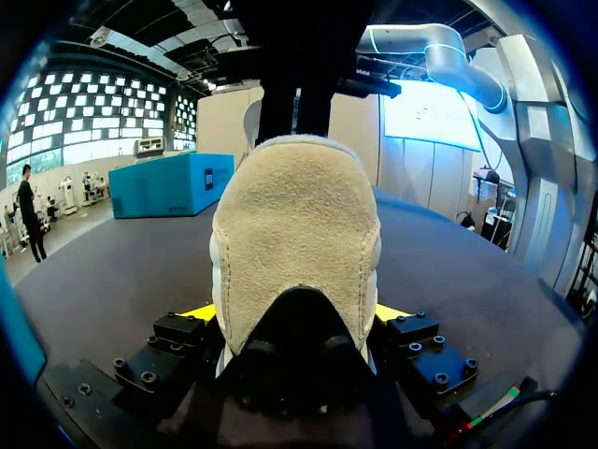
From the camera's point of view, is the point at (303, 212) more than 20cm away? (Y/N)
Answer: N
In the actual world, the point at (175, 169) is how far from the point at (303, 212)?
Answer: 41.1cm
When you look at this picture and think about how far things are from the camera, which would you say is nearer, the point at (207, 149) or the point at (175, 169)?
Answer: the point at (175, 169)
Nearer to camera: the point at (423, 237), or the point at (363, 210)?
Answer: the point at (363, 210)
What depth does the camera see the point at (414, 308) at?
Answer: 14.4cm
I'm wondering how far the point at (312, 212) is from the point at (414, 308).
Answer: 14.3cm
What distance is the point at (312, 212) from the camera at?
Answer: 7.5cm
